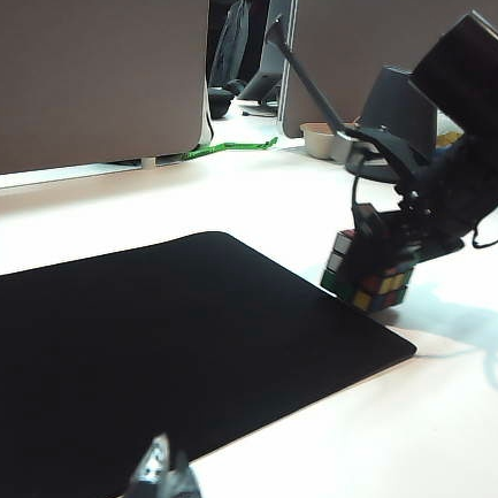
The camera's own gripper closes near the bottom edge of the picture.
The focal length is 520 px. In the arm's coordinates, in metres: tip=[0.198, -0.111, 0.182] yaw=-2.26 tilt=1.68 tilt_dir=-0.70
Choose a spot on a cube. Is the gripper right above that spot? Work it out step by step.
Cube: pixel (382, 286)
Going straight down, the gripper lands: below the image
Error right in the image ≈ 0.146 m
Error up in the image ≈ 0.329 m
Image right, in the arm's axes = (cos(yaw), sin(yaw)) = (cos(-2.26), sin(-2.26)) = (-0.636, -0.772)
Image up, in the arm's axes = (-sin(yaw), cos(yaw)) = (0.772, -0.636)
Move = error right * image right + error up * image up = 0.146 * (-0.636, -0.772) + 0.329 * (0.772, -0.636) = (0.161, -0.322) m
New position = tip + move = (0.198, -0.111) + (0.161, -0.322) = (0.359, -0.433) m
Length of the move = sqrt(0.161^2 + (-0.322)^2) = 0.360 m
Lined up (within 0.02 m)? 0.360 >= 0.02, so no
